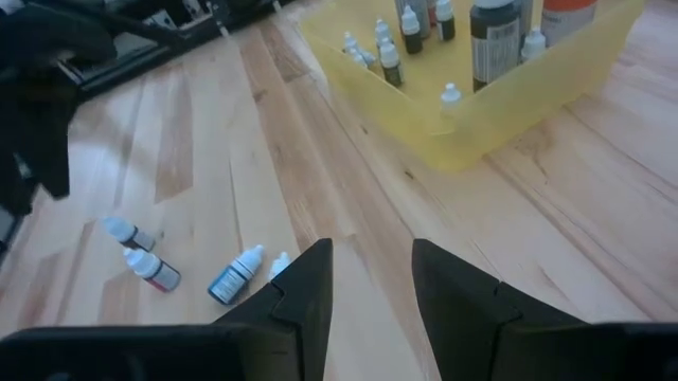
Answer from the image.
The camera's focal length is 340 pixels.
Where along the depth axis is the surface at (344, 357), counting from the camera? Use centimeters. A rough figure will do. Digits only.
20
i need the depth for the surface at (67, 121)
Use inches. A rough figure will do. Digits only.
10
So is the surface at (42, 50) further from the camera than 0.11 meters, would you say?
yes
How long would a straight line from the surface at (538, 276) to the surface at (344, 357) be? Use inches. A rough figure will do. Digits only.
5
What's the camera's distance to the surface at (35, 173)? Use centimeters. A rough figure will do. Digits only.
23
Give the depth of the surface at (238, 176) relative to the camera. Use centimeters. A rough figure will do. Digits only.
34
